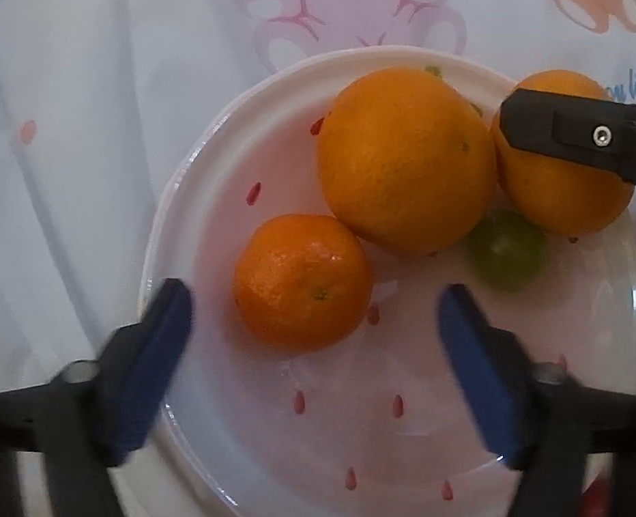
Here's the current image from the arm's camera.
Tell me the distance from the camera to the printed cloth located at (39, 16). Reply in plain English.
Maybe 138 millimeters.
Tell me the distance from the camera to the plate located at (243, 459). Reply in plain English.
Maybe 118 millimeters.
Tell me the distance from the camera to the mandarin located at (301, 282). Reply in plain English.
Maybe 116 millimeters.
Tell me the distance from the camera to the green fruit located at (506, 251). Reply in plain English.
Maybe 145 millimeters.
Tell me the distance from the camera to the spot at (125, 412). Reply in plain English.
Maybe 70 millimeters.
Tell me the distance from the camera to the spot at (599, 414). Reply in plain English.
Maybe 64 millimeters.
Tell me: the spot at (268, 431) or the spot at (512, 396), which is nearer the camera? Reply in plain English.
The spot at (512, 396).
